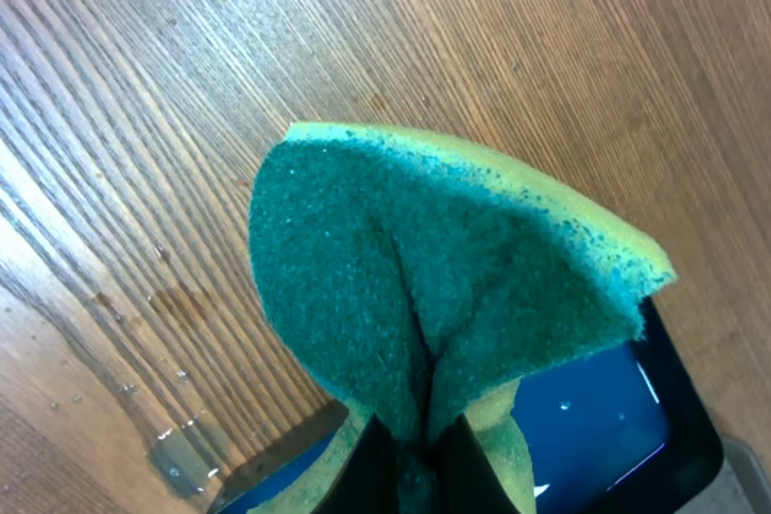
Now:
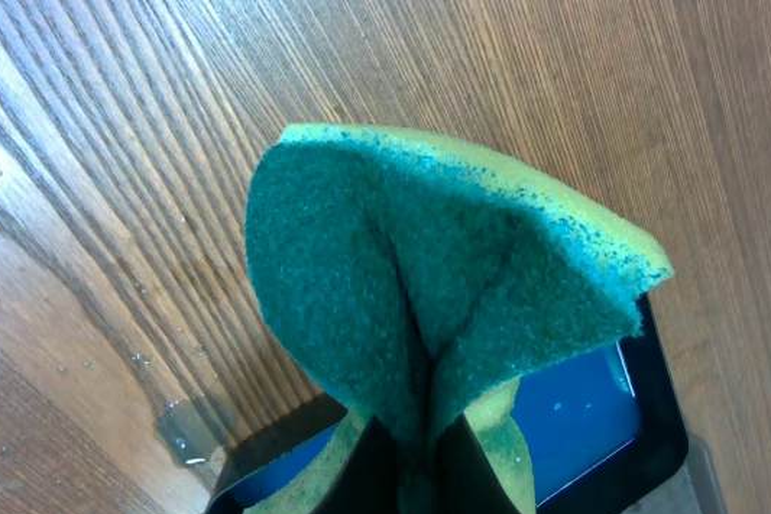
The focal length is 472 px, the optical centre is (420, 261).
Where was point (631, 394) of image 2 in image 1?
[654, 399]
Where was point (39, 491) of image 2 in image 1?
out of view
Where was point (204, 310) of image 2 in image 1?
[184, 337]
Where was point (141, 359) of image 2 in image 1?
[128, 391]
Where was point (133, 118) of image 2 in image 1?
[98, 156]
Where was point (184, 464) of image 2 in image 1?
[180, 495]
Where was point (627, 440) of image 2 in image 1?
[657, 446]
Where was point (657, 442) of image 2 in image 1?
[689, 448]
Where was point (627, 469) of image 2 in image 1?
[657, 480]
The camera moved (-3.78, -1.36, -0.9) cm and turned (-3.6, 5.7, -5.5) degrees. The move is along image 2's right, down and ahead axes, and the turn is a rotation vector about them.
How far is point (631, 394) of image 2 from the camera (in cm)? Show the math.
Match in image 1: (654, 399)
Lens distortion: small
Corrected for the turn = (654, 399) rotated by (3.6, -5.7, 5.5) degrees = (583, 381)
Parallax in x = 583 - 631 = -48 px
Pixels from centre = 583 - 420 = 163 px
Depth = (focal length * move right - pixels from centre * move ahead) / parallax = (472 * (-3.78) - 163 * (-0.9)) / (-48) = (-1784.16 - (-146.7)) / (-48) = -1637.46 / (-48) = 34.1 cm
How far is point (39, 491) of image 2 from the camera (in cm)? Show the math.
Match in image 1: out of view, so can't triangulate
Depth: about 24.2 cm
